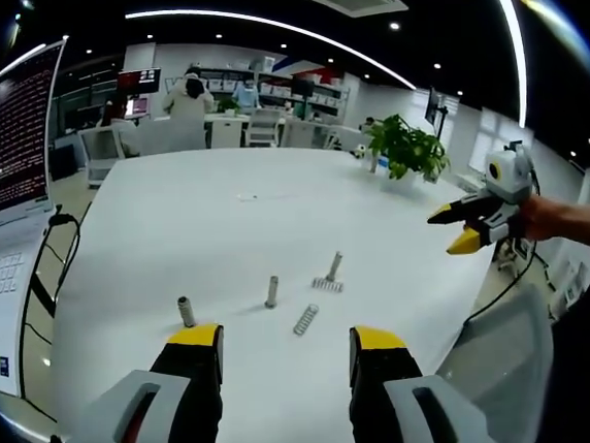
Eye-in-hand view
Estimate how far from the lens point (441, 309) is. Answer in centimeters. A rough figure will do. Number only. 33
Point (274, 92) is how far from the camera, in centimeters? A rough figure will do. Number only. 504
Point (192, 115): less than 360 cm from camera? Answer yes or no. Yes.
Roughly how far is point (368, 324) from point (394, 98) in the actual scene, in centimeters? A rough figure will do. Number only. 717
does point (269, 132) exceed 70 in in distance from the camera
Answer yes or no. Yes.
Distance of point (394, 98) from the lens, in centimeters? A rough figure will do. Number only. 547
